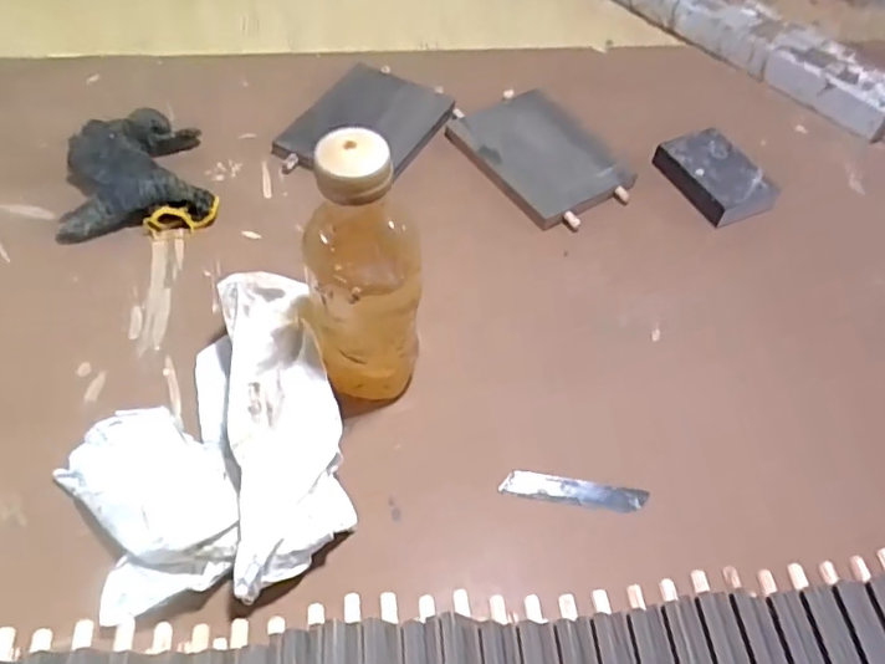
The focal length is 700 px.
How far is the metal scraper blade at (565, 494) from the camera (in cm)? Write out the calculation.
Endpoints: (503, 480), (646, 503)
Actual span ≈ 9.9 cm
Span in pixels = √((646 − 503)² + (503 − 480)²) = 145 px
Distance from the camera = focal length × actual span ÷ span in pixels = 700 × 9.9 ÷ 145 = 47.8 cm
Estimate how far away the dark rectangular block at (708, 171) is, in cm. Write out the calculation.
Endpoints: (678, 136), (754, 215)
Actual span ≈ 10.4 cm
Span in pixels = √((754 − 678)² + (215 − 136)²) = 110 px
Distance from the camera = focal length × actual span ÷ span in pixels = 700 × 10.4 ÷ 110 = 66.2 cm
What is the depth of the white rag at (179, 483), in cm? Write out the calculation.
Endpoints: (219, 280), (299, 575)
Actual span ≈ 19.6 cm
Span in pixels = √((299 − 219)² + (575 − 280)²) = 306 px
Distance from the camera = focal length × actual span ÷ span in pixels = 700 × 19.6 ÷ 306 = 44.8 cm
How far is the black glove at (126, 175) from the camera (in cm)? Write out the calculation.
Endpoints: (59, 219), (213, 218)
Actual span ≈ 13.6 cm
Span in pixels = √((213 − 59)² + (219 − 218)²) = 154 px
Distance from the camera = focal length × actual span ÷ span in pixels = 700 × 13.6 ÷ 154 = 61.8 cm
